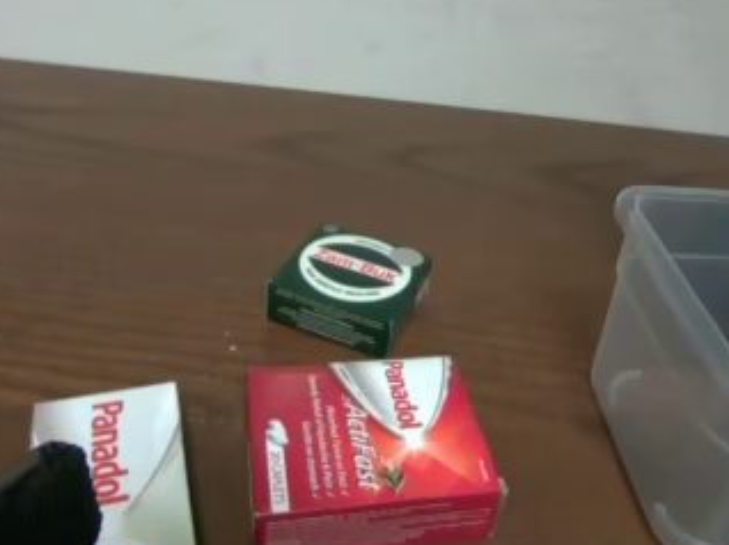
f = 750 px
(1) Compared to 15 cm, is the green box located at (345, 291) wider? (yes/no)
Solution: no
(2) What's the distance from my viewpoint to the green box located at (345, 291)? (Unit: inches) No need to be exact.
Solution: approx. 14 in
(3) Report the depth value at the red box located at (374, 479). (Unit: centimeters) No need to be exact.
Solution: approx. 26 cm
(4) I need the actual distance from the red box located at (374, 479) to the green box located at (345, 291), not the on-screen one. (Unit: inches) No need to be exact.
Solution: approx. 4 in
